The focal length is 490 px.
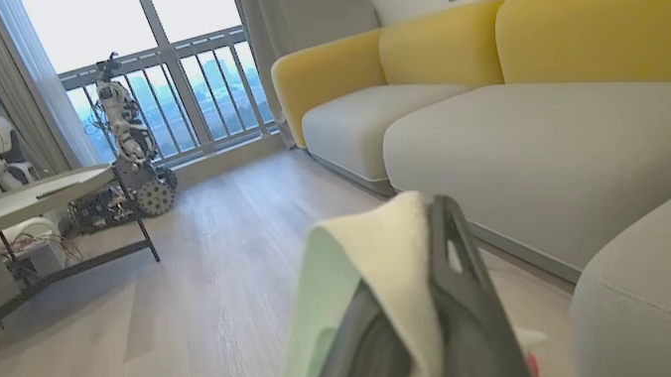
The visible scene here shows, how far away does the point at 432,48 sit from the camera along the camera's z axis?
230.1 cm

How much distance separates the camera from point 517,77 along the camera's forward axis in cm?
179.0

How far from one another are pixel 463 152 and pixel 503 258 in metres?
0.317

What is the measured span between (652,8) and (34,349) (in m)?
2.240

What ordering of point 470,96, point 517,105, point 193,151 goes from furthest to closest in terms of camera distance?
1. point 193,151
2. point 470,96
3. point 517,105

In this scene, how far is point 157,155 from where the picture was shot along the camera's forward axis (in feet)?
10.932

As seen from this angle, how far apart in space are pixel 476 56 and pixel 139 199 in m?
2.128

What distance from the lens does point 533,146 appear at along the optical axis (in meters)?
1.014

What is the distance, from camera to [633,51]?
1228mm

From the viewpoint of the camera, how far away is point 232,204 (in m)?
2.796

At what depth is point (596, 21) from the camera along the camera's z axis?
51.90 inches

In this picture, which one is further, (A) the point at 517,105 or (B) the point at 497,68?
(B) the point at 497,68

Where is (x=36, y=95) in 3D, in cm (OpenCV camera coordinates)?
(-176.0, -56.5, 322.4)

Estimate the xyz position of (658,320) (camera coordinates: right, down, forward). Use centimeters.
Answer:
(34.1, 14.5, 47.1)

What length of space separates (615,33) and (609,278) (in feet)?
3.389

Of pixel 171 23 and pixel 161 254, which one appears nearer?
pixel 161 254

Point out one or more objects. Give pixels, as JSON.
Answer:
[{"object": "white fabric", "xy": [390, 276]}]

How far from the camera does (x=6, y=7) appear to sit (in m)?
3.125
